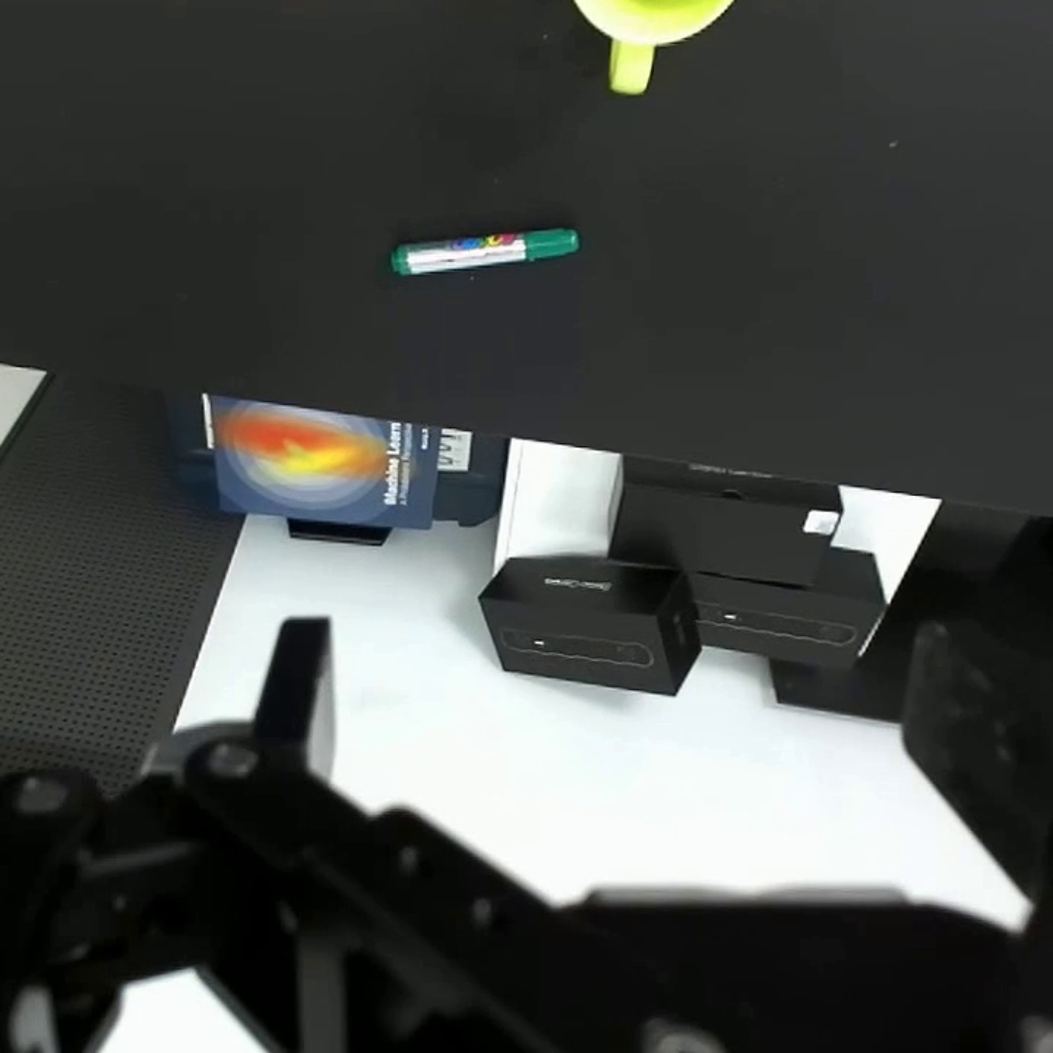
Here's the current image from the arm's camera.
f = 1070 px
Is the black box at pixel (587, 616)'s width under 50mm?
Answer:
No.
